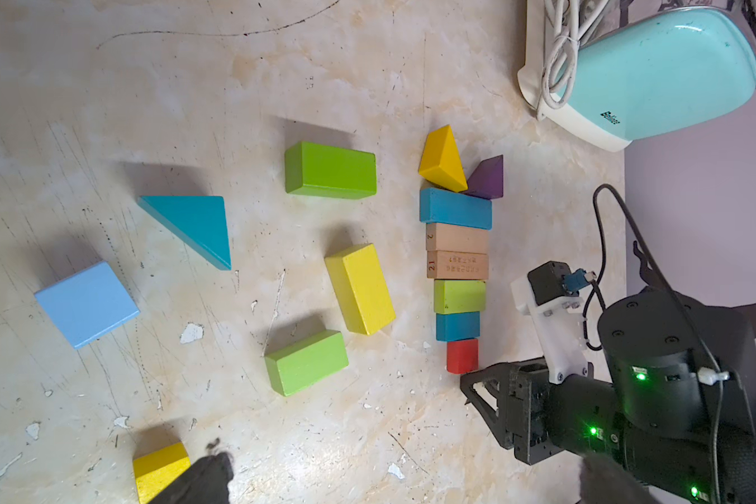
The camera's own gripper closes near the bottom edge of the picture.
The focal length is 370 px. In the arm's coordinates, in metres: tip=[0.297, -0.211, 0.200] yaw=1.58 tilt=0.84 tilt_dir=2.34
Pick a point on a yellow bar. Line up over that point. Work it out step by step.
Yellow bar: at (359, 287)
Spot straight below the gripper: (214, 368)
Error right in the picture ≈ 0.089 m
Error up in the picture ≈ 0.049 m
Picture right, in the arm's axes = (cos(yaw), sin(yaw)) = (cos(1.58), sin(1.58)) = (-0.009, 1.000)
Picture up, in the arm's axes = (-sin(yaw), cos(yaw)) = (-1.000, -0.009)
Move = error right * picture right + error up * picture up = 0.089 * (-0.009, 1.000) + 0.049 * (-1.000, -0.009) = (-0.050, 0.089) m
Goal = tip + move = (0.297, -0.211) + (-0.050, 0.089) = (0.247, -0.122) m
Distance to move = sqrt((-0.050)^2 + 0.089^2) = 0.102 m
Lined up before the move (within 0.02 m)? 0.102 >= 0.02, so no
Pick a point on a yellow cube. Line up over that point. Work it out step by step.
Yellow cube: at (160, 468)
Spot straight below the gripper: (214, 368)
Error right in the picture ≈ -0.031 m
Error up in the picture ≈ -0.043 m
Picture right, in the arm's axes = (cos(yaw), sin(yaw)) = (cos(1.58), sin(1.58)) = (-0.009, 1.000)
Picture up, in the arm's axes = (-sin(yaw), cos(yaw)) = (-1.000, -0.009)
Move = error right * picture right + error up * picture up = -0.031 * (-0.009, 1.000) + (-0.043) * (-1.000, -0.009) = (0.043, -0.031) m
Goal = tip + move = (0.297, -0.211) + (0.043, -0.031) = (0.340, -0.242) m
Distance to move = sqrt(0.043^2 + (-0.031)^2) = 0.053 m
Lined up before the move (within 0.02 m)? 0.053 >= 0.02, so no
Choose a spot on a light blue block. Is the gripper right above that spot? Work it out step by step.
Light blue block: at (87, 304)
Spot straight below the gripper: (214, 368)
Error right in the picture ≈ -0.065 m
Error up in the picture ≈ 0.041 m
Picture right, in the arm's axes = (cos(yaw), sin(yaw)) = (cos(1.58), sin(1.58)) = (-0.009, 1.000)
Picture up, in the arm's axes = (-sin(yaw), cos(yaw)) = (-1.000, -0.009)
Move = error right * picture right + error up * picture up = -0.065 * (-0.009, 1.000) + 0.041 * (-1.000, -0.009) = (-0.040, -0.065) m
Goal = tip + move = (0.297, -0.211) + (-0.040, -0.065) = (0.257, -0.276) m
Distance to move = sqrt((-0.040)^2 + (-0.065)^2) = 0.076 m
Lined up (within 0.02 m)? 0.076 >= 0.02, so no
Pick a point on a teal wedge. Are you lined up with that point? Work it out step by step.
Teal wedge: at (198, 227)
Spot straight below the gripper: (214, 368)
Error right in the picture ≈ -0.018 m
Error up in the picture ≈ 0.080 m
Picture right, in the arm's axes = (cos(yaw), sin(yaw)) = (cos(1.58), sin(1.58)) = (-0.009, 1.000)
Picture up, in the arm's axes = (-sin(yaw), cos(yaw)) = (-1.000, -0.009)
Move = error right * picture right + error up * picture up = -0.018 * (-0.009, 1.000) + 0.080 * (-1.000, -0.009) = (-0.080, -0.019) m
Goal = tip + move = (0.297, -0.211) + (-0.080, -0.019) = (0.217, -0.230) m
Distance to move = sqrt((-0.080)^2 + (-0.019)^2) = 0.082 m
Lined up (within 0.02 m)? 0.082 >= 0.02, so no
